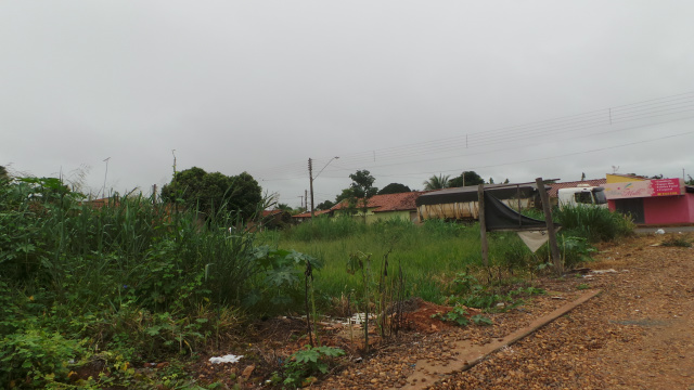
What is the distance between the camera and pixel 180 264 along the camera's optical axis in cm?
366

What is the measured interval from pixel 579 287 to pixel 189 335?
4863 millimetres

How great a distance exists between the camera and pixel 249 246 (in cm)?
398

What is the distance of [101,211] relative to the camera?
4047mm

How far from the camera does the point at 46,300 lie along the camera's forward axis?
3.33 m

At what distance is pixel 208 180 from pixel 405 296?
908 inches

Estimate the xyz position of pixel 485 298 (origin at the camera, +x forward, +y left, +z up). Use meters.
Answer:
(4.99, -1.57, -1.17)

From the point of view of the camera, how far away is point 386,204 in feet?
129

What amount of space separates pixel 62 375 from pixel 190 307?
1118mm

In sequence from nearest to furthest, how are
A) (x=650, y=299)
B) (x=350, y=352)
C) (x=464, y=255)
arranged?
1. (x=350, y=352)
2. (x=650, y=299)
3. (x=464, y=255)

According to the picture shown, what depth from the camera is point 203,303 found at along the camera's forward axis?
3.65 meters

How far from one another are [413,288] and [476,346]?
194 cm

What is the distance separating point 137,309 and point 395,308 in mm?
2284

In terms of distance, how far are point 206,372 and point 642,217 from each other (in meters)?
30.3

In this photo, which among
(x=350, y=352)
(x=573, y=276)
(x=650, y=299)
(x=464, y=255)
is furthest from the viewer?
(x=464, y=255)

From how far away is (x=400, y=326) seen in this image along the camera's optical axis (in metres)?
3.79

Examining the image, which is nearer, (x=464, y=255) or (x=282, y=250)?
(x=282, y=250)

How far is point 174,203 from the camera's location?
446 cm

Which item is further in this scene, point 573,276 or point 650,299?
point 573,276

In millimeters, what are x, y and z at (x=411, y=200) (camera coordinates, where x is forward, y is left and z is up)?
(37531, -5501, -509)

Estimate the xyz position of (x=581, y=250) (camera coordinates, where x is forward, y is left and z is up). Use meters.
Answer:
(8.01, -4.27, -1.02)

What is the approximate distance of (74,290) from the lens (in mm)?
3324

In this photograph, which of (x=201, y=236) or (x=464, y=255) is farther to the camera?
(x=464, y=255)
